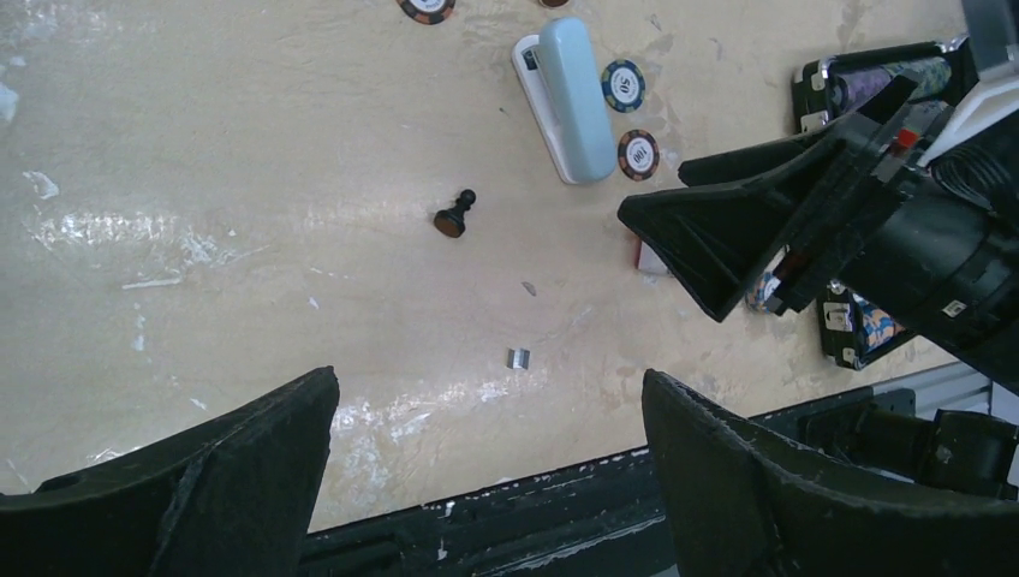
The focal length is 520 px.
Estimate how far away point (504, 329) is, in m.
0.368
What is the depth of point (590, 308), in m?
0.401
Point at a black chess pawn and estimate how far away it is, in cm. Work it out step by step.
Location: (451, 225)
Edges: (442, 231), (475, 198)
Apparent size = √((475 - 442)² + (231 - 198)²) = 47 px
Real size ≈ 3.2 cm
Distance from the camera = focal length × real size / apparent size = 520 × 3.2 / 47 = 35.4 cm
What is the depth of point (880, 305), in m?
0.223
